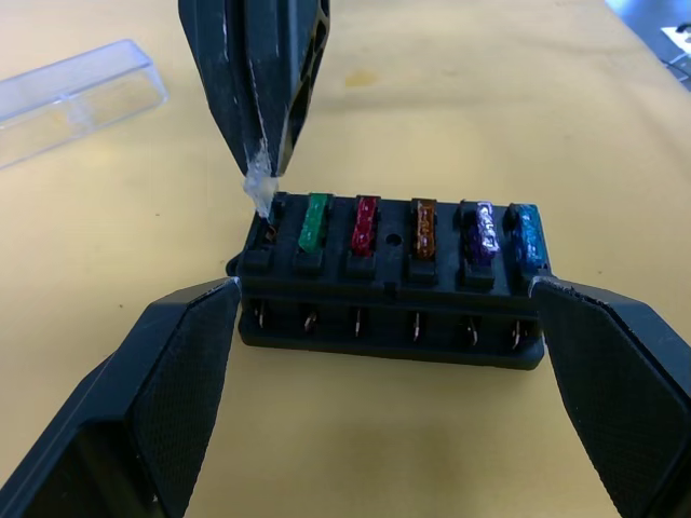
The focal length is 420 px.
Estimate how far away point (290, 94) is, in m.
0.097
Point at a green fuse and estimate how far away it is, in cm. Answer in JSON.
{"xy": [315, 218], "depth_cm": 13.2}
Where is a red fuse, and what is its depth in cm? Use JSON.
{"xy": [363, 234], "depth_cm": 12.6}
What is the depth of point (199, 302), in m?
0.078
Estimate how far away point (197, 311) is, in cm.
7.6
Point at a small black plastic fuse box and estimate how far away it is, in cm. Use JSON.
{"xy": [447, 308], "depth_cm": 12.2}
